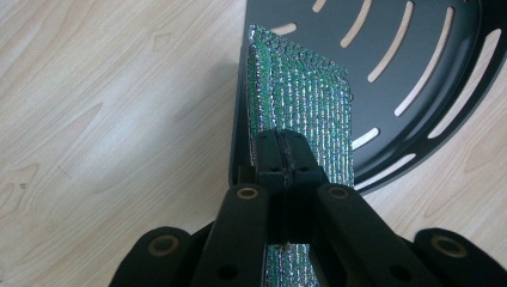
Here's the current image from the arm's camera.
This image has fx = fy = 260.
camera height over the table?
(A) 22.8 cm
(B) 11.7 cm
A
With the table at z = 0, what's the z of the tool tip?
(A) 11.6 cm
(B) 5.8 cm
A
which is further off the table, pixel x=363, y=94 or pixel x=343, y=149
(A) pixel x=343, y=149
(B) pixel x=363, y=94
A
